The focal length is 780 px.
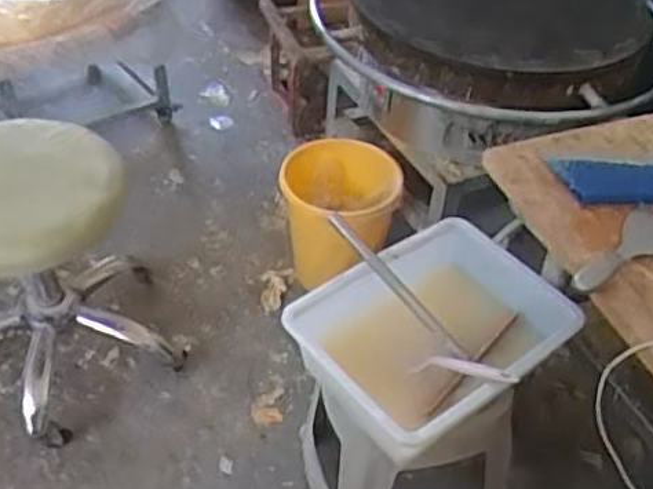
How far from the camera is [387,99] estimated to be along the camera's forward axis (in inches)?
53.87

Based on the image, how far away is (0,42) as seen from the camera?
1.609 m

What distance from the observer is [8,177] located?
123.4cm

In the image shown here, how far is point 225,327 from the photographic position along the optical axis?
1.613 metres

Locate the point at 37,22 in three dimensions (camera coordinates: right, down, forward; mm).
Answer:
(-585, -450, 1622)

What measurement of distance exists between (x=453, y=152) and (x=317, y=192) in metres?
0.353

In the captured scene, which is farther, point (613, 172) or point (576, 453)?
point (576, 453)

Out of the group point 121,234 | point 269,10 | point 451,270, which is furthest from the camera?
point 269,10

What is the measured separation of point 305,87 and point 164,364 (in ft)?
2.638

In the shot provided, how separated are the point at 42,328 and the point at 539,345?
0.907m

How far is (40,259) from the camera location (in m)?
1.167

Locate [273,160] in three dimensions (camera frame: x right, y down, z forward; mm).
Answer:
(-132, -210, 1960)

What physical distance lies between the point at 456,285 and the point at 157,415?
25.60 inches

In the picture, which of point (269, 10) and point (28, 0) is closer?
point (28, 0)

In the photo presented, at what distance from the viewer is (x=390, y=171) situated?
1511mm

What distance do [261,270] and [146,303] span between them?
251 mm

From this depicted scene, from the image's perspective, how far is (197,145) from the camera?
209.0cm

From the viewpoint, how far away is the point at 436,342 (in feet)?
3.630

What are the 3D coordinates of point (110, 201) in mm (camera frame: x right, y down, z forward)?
(-342, -68, 1258)

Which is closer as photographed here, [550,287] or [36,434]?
[550,287]

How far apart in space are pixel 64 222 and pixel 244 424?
494 mm

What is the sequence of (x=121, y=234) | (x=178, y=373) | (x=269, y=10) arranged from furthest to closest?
(x=269, y=10) > (x=121, y=234) > (x=178, y=373)

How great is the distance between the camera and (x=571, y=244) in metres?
0.999
